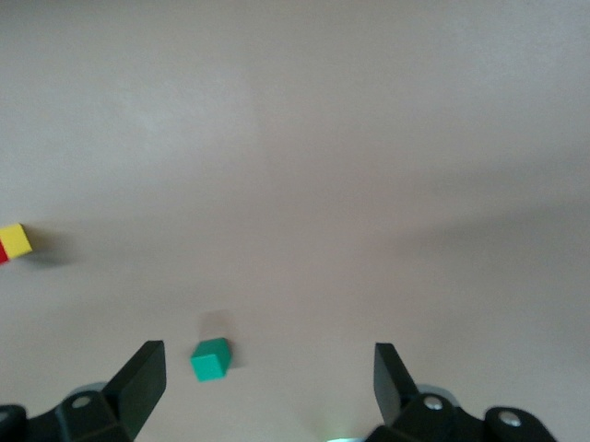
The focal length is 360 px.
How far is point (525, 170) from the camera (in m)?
0.520
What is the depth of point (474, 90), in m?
0.497
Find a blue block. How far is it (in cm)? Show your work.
Pixel: (212, 356)
Edges: (207, 340), (215, 379)
Apparent size = sqrt((215 - 207)**2 + (379 - 340)**2) = 40 px
Real size ~ 6.6 cm
Depth = focal length * real size / apparent size = 360 * 6.6 / 40 = 59.4 cm
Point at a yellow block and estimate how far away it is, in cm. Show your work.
Pixel: (13, 237)
Edges: (8, 227), (21, 255)
Apparent size = sqrt((21 - 8)**2 + (255 - 227)**2) = 31 px
Real size ~ 5.1 cm
Depth = focal length * real size / apparent size = 360 * 5.1 / 31 = 59.2 cm
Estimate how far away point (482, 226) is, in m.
0.547
